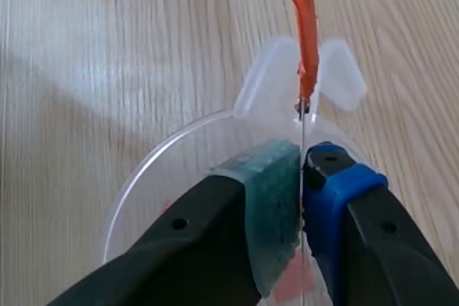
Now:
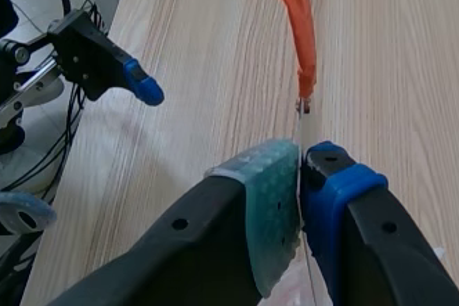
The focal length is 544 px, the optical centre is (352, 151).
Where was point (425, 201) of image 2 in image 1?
[379, 13]
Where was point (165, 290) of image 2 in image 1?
on the gripper
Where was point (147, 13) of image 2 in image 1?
out of view
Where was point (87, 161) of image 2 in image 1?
out of view
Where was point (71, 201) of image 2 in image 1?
out of view
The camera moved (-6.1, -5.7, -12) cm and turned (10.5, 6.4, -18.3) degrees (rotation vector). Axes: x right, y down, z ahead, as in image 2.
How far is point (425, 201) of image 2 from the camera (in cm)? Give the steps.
In image 1: (379, 13)
Lens distortion: small
Corrected for the turn = (379, 13) rotated by (-10.5, -6.4, 18.3) degrees = (344, 120)
Parallax in x = 344 - 425 = -81 px
Pixels from centre = 344 - 352 = -8 px
Depth = (focal length * move right - pixels from centre * move ahead) / parallax = (544 * (-6.1) - (-8) * (-12)) / (-81) = (-3318.4 - 96) / (-81) = -3414.4 / (-81) = 42.2 cm
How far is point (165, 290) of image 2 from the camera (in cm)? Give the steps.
In image 1: it moves with the camera, so can't triangulate
Depth by eye ≈ 7.7 cm
